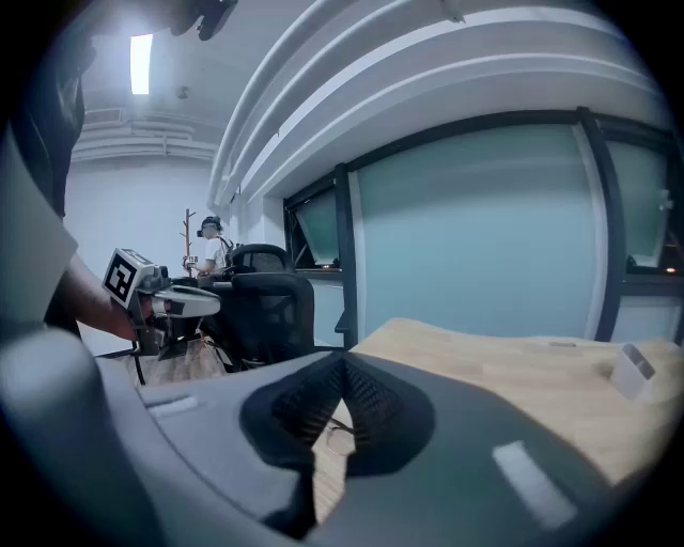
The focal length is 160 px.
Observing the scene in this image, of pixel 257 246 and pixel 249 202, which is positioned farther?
pixel 249 202

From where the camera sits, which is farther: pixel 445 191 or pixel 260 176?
pixel 260 176

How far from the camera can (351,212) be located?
1.29 meters

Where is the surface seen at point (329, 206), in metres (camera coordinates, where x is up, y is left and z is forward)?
(0.644, 0.136, 1.536)

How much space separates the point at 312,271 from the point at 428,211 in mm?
1217

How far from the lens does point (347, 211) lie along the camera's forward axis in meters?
1.26

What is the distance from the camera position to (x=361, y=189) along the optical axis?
4.074 ft

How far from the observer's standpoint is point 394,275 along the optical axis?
1142mm

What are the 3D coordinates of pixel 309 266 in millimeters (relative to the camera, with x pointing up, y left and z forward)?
(64, 451, 2105)

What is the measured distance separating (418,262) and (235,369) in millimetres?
1446

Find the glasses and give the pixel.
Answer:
(338,433)

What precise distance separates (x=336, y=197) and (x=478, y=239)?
108.3 centimetres

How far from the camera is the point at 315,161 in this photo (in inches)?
45.39

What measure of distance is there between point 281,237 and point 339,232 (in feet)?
3.27

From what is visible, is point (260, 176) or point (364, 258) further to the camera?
point (260, 176)

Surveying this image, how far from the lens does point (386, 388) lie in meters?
0.07

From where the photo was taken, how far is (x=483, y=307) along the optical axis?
0.78m

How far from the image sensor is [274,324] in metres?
0.55
